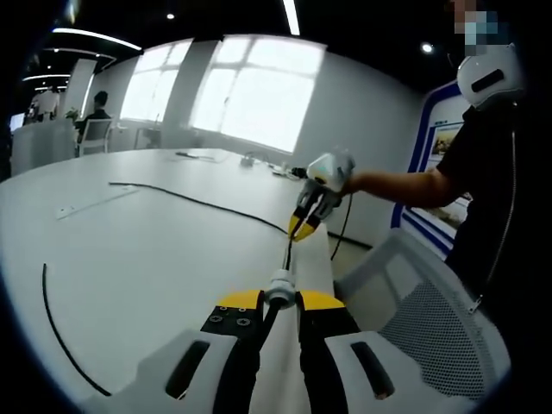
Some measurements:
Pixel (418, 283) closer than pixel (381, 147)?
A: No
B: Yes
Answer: B
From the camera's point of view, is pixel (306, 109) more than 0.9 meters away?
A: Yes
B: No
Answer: A
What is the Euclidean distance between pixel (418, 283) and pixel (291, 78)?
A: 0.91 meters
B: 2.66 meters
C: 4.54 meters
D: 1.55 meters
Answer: B
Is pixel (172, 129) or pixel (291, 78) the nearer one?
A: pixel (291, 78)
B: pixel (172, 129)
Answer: A
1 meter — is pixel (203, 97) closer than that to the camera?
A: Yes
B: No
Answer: B
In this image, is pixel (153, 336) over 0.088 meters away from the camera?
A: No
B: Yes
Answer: B
